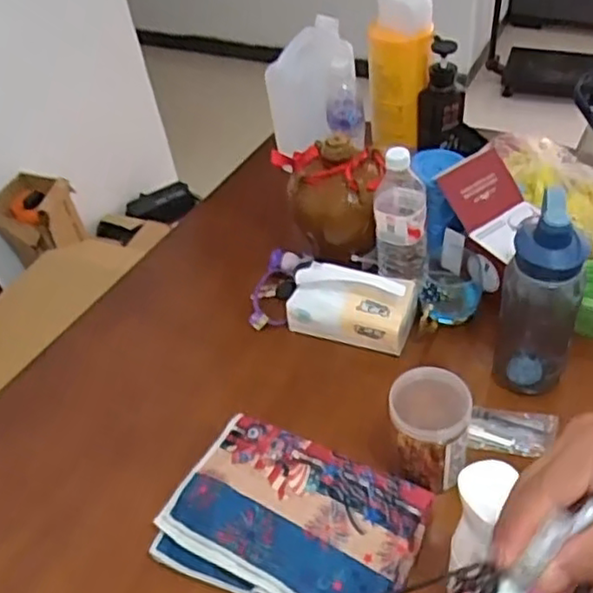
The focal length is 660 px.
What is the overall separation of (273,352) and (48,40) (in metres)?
1.483

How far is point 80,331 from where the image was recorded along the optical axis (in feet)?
3.005

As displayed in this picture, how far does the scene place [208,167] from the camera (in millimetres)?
1955

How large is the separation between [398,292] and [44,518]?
1.694 ft

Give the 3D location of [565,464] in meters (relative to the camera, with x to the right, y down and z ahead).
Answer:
(0.143, 0.089, 0.346)

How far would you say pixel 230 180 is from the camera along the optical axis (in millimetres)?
1181

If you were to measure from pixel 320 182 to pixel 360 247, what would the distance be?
122mm

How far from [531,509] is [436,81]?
2.713ft

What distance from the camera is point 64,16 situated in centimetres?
188.5

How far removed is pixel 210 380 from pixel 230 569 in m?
0.263

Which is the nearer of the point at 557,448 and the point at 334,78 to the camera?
the point at 557,448

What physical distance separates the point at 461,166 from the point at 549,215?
27.0 centimetres

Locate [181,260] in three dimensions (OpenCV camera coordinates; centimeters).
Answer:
(-17.7, -5.5, 103.6)

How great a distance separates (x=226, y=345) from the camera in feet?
3.033

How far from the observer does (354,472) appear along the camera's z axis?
730mm

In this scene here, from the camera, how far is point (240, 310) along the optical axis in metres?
0.980

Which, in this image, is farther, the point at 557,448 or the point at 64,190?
the point at 64,190

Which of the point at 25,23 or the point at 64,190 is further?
the point at 25,23

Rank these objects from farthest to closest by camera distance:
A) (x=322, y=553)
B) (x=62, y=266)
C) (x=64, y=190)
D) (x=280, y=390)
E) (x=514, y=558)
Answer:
1. (x=64, y=190)
2. (x=62, y=266)
3. (x=280, y=390)
4. (x=322, y=553)
5. (x=514, y=558)

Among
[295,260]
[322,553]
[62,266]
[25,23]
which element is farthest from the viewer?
[25,23]

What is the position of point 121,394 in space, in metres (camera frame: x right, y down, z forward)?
(-0.230, 0.129, 0.892)

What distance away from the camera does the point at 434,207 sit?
941 mm

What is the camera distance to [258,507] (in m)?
0.725
